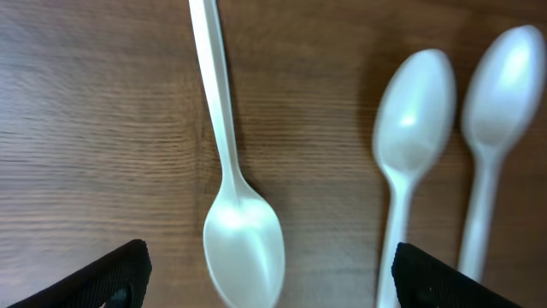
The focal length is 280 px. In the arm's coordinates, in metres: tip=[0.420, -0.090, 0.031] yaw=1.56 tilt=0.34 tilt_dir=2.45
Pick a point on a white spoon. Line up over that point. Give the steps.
White spoon: at (244, 247)
Spot straight below the gripper: (254, 215)
Offset right in the picture: about -0.005 m
Offset up in the picture: about -0.015 m
Picture right, in the arm's axes = (cos(yaw), sin(yaw)) = (cos(1.56), sin(1.56)) = (0.011, 1.000)
Picture up, in the arm's axes = (-sin(yaw), cos(yaw)) = (-1.000, 0.011)
Move = offset right * picture right + offset up * picture up = -0.005 * (0.011, 1.000) + (-0.015) * (-1.000, 0.011) = (0.015, -0.005) m
Goal = tip + move = (0.420, -0.090) + (0.015, -0.005) = (0.435, -0.095) m
Distance to move = sqrt(0.015^2 + (-0.005)^2) = 0.016 m
Lined up before moving (within 0.02 m)? 0.016 < 0.02, so yes
